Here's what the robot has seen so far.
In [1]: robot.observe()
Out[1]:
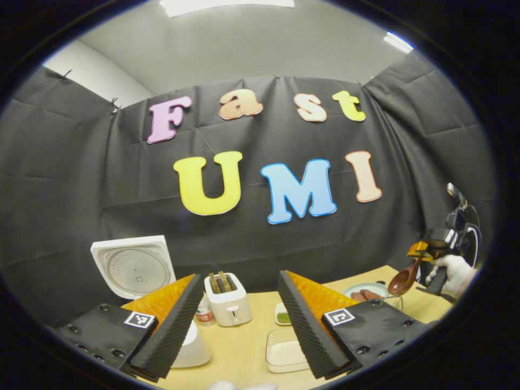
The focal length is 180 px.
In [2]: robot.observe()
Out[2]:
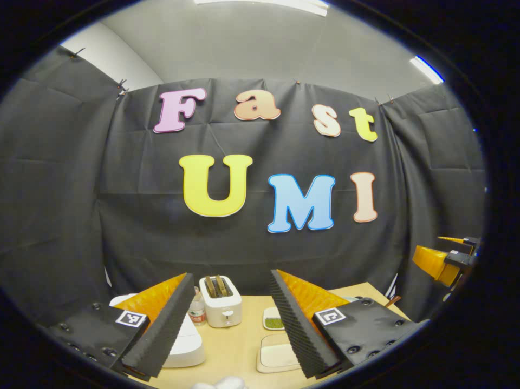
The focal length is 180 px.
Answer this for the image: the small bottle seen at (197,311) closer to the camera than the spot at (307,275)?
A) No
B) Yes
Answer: B)
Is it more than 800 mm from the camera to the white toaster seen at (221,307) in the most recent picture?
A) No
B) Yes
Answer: A)
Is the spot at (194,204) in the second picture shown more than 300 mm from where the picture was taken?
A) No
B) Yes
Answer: B)
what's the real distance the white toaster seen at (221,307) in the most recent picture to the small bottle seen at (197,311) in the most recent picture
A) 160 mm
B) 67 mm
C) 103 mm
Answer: C)
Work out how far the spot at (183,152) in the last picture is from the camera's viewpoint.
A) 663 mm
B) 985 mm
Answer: A)
